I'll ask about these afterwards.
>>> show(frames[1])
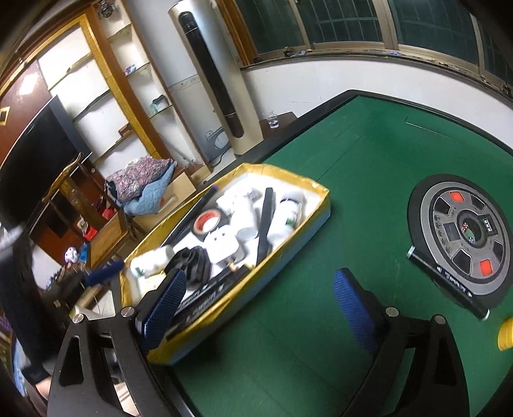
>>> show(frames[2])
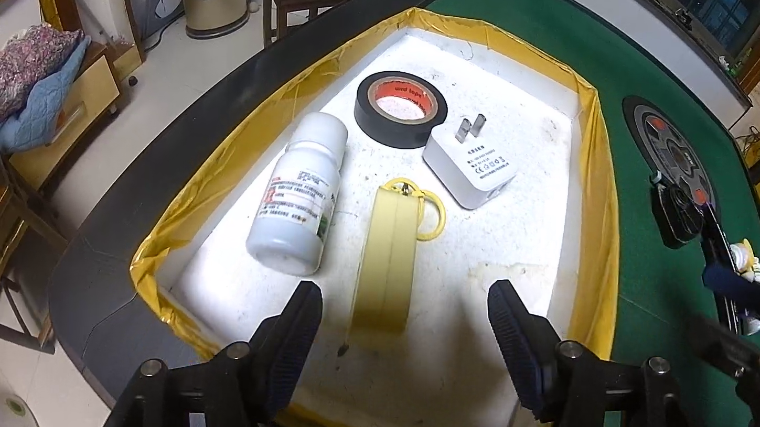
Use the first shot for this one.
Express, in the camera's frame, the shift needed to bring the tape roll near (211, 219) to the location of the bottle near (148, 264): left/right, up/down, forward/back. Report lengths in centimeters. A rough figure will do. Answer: left by 8 cm, down by 6 cm, back by 4 cm
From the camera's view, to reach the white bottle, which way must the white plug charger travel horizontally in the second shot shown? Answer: left
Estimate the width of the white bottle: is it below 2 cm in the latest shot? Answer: nope
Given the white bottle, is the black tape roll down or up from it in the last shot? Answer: up
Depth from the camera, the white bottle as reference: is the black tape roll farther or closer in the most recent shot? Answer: farther
